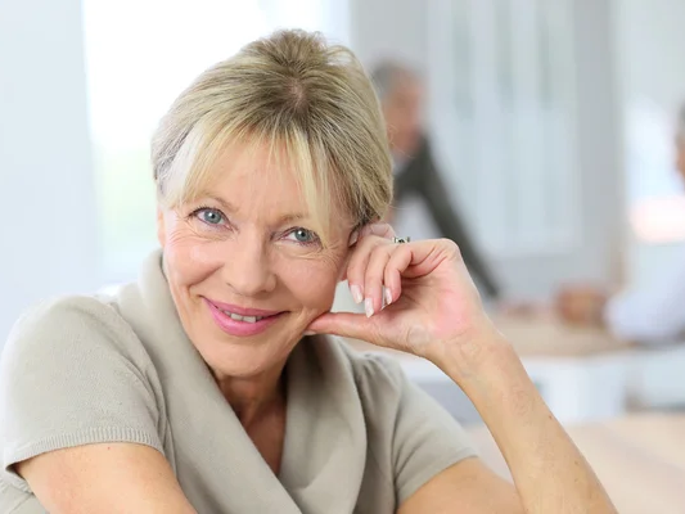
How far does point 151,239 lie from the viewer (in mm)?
11437

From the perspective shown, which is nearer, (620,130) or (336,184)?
(336,184)

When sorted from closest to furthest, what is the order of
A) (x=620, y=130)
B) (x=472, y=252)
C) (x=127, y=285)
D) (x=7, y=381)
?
1. (x=7, y=381)
2. (x=127, y=285)
3. (x=472, y=252)
4. (x=620, y=130)

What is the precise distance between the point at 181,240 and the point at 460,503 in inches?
21.9

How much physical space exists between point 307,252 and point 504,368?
33 cm

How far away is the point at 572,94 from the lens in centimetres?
1235

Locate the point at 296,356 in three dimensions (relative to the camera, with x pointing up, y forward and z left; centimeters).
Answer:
(-14, 260, 7)

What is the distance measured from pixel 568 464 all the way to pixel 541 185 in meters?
10.2

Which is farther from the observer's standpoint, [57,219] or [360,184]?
[57,219]

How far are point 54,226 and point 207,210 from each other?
10.1 feet

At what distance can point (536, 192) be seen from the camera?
1237cm

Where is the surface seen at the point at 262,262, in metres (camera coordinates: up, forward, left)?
(-0.01, 2.15, 0.09)

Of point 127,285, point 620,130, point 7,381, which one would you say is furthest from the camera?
point 620,130

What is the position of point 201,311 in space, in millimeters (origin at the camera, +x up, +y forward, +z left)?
(-68, 2268, 177)

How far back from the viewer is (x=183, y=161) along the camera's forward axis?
214cm

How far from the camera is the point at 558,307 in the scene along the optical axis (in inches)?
258

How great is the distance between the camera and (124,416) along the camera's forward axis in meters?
1.98

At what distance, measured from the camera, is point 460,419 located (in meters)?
5.45

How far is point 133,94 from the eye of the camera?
10827 millimetres

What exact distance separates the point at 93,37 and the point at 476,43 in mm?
2735

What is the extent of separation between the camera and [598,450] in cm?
320

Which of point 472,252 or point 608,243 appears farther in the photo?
point 608,243

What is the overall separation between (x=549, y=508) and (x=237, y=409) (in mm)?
478
